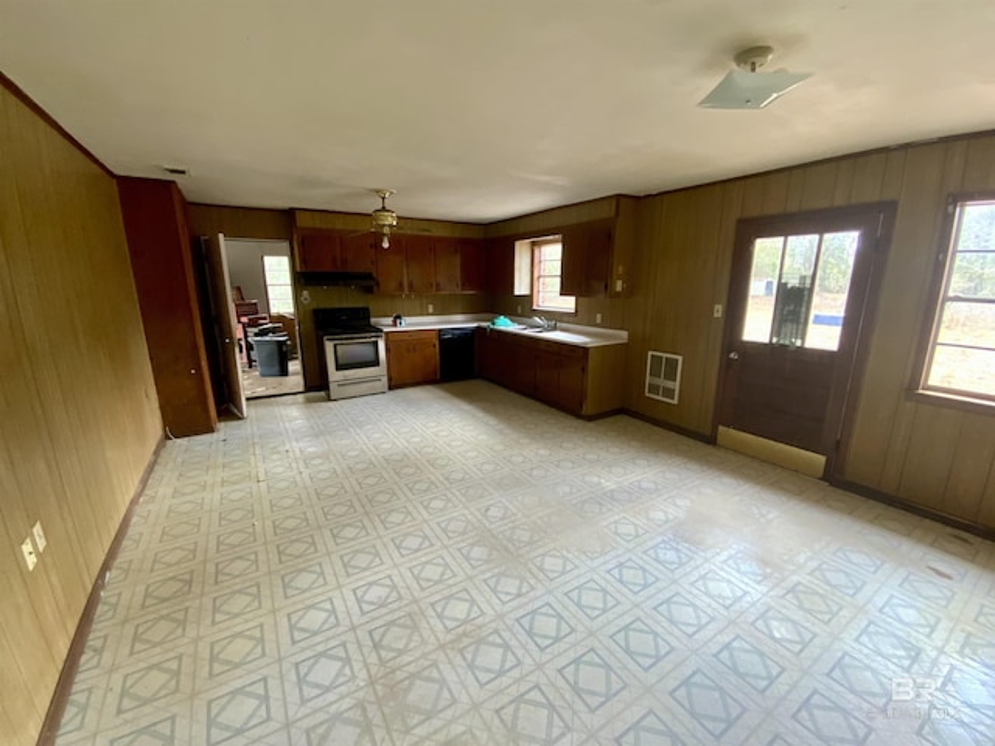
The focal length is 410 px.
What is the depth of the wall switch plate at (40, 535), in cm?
162.5
